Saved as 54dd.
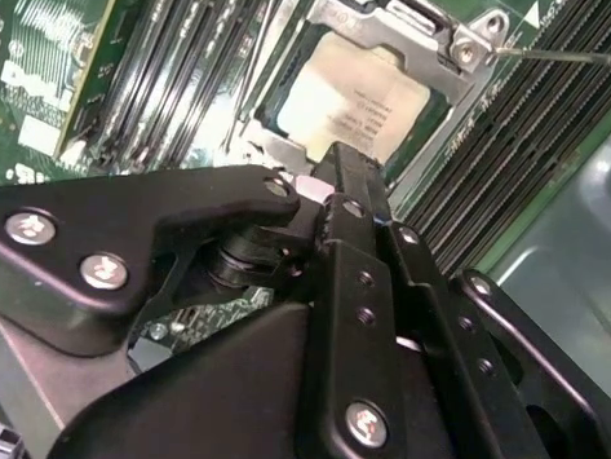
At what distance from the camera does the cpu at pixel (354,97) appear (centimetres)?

17.5 cm.

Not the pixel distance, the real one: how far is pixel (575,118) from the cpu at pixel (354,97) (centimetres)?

8.3 cm.

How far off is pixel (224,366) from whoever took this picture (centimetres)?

7.0 cm.

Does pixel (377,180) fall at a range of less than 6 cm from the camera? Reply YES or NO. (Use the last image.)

NO.

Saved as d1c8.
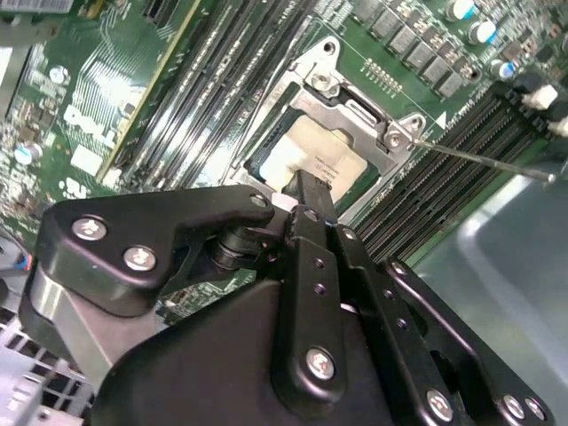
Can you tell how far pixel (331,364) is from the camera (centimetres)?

6.4 cm.

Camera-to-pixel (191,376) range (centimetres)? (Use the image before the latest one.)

6.6 cm.

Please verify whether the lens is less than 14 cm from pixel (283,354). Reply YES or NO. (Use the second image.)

YES.

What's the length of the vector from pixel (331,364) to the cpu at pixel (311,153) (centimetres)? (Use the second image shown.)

12.3 cm.

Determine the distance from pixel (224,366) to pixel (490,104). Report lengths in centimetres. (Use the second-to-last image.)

15.1 cm.

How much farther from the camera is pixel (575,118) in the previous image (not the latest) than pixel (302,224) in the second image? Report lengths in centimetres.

6.8 cm.

